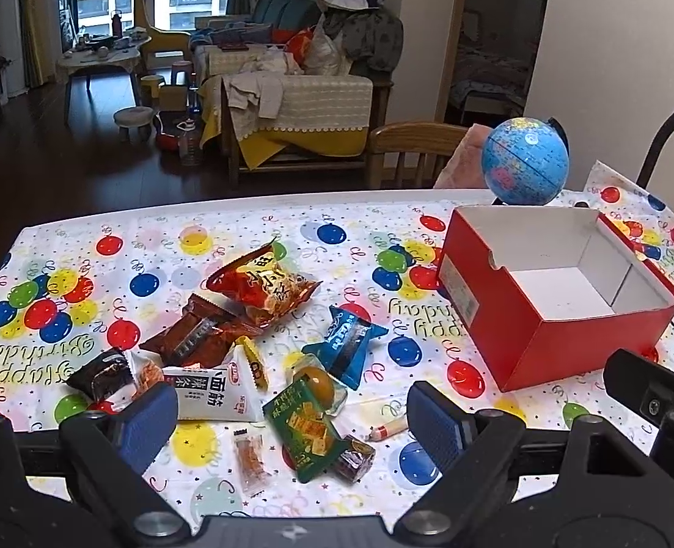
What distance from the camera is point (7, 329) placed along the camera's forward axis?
44.0cm

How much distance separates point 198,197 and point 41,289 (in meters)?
1.745

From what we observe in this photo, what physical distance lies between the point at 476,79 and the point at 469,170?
9.474ft

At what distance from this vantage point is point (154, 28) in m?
3.821

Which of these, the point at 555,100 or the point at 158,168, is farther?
the point at 158,168

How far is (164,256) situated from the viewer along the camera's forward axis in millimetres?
588

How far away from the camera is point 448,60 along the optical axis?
2217 millimetres

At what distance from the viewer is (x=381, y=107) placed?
7.181 ft

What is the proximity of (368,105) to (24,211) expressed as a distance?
1.815 meters

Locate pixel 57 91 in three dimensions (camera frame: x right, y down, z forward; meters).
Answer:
(-2.616, -1.768, 3.511)

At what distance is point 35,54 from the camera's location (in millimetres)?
3446

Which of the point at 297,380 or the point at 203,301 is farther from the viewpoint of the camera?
the point at 203,301

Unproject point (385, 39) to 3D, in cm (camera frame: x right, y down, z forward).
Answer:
(25.5, -113.7, 201.7)

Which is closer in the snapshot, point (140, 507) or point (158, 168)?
point (140, 507)

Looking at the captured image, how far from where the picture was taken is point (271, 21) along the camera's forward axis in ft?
10.907

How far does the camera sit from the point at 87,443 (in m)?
0.077

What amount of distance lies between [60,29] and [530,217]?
4.929m

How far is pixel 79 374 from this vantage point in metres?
0.386

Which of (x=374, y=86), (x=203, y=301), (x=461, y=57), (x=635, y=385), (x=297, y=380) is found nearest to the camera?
(x=635, y=385)

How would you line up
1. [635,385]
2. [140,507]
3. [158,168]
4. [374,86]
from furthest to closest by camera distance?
[158,168] → [374,86] → [635,385] → [140,507]

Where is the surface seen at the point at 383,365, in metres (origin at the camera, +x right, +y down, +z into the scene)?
(0.051, 0.097, 0.485)

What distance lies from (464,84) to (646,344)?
3.358 metres

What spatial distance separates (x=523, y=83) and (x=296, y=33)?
2002 millimetres
